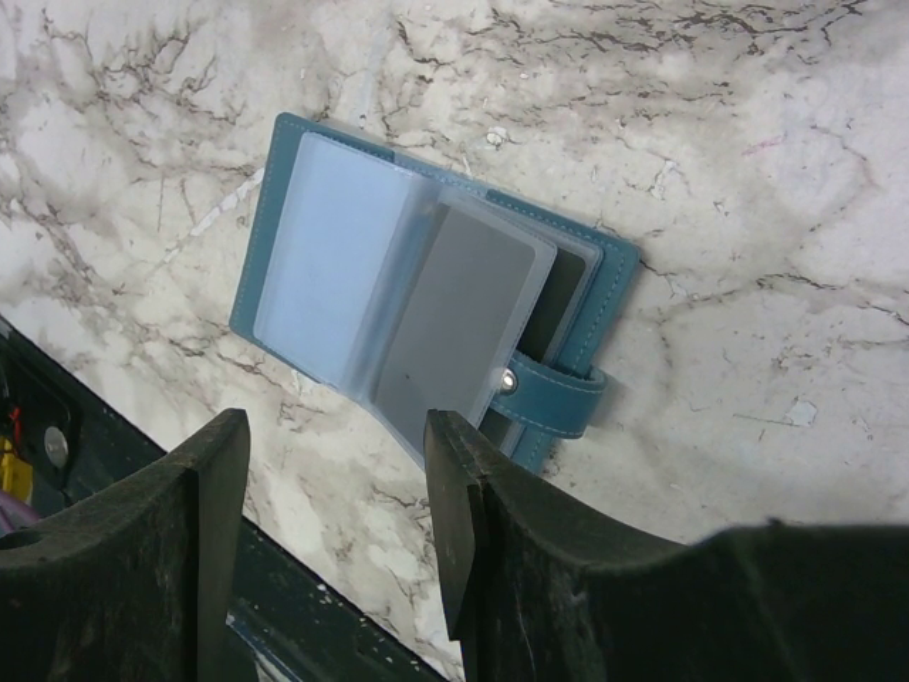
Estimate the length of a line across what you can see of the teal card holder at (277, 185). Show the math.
Actual size ≈ 9.8 cm
Edge pixels: (376, 416), (469, 181)
Apparent size = sqrt((469 - 376)^2 + (416 - 181)^2) = 253 px
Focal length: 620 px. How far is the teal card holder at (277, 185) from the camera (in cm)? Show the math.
Distance = focal length * actual size / apparent size = 620 * 9.8 / 253 = 24.0 cm
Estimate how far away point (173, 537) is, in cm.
8.7
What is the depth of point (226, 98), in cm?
29.7
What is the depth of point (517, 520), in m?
0.079
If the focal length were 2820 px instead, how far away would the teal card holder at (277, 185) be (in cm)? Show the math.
Distance = focal length * actual size / apparent size = 2820 * 9.8 / 253 = 109.2 cm
